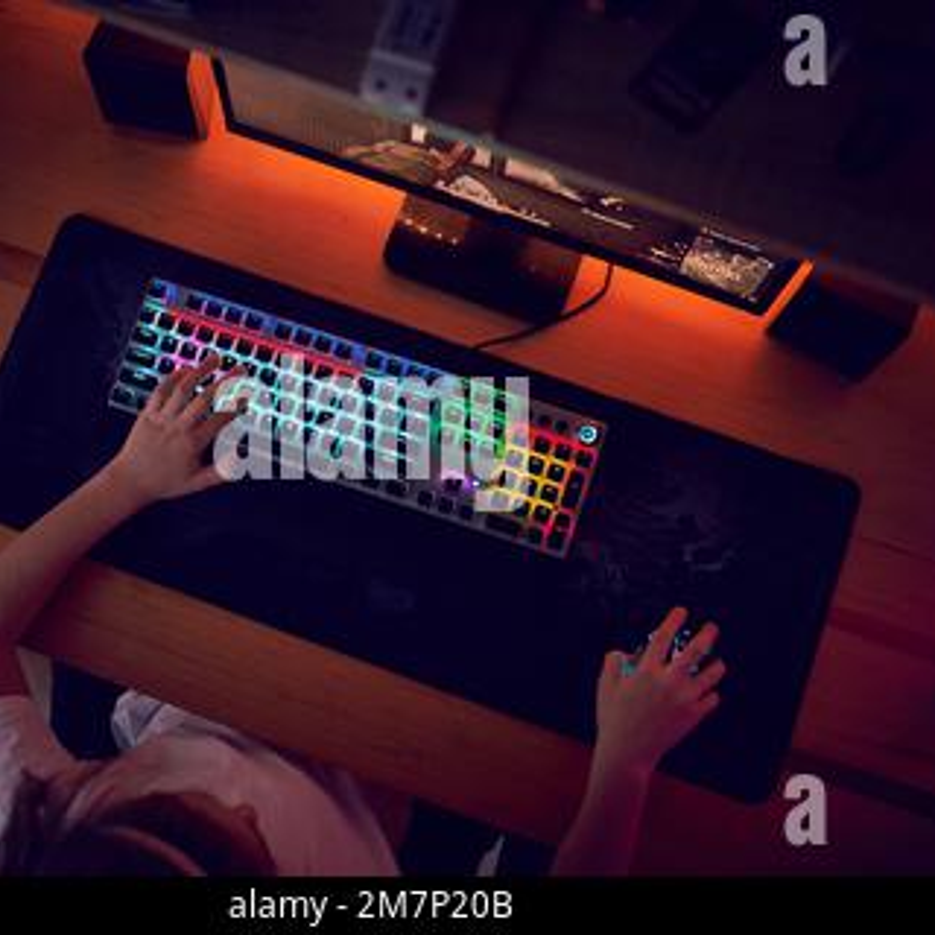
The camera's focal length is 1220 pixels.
The real-world width of the black cable at (556, 319) is close to 4 mm.
The estimate for the length of the desktop monitor at (492, 208) is 556 mm.
A string stretched from the black desk mat at (416, 559) to the black cable at (556, 319) would measure 275 mm.
The object referred to as the backlit mechanical keyboard at (308, 410) is roughly 462 mm long.
